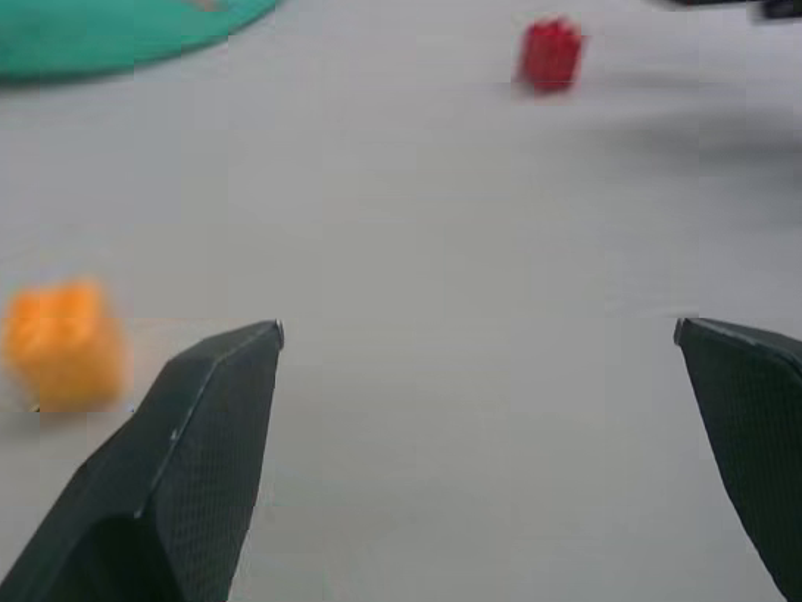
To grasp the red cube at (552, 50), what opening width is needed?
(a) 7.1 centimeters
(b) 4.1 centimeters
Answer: (b)
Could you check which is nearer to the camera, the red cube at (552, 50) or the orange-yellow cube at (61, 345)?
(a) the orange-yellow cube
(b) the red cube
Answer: (a)
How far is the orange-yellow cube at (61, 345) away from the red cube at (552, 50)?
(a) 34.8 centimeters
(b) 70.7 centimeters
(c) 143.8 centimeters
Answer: (a)
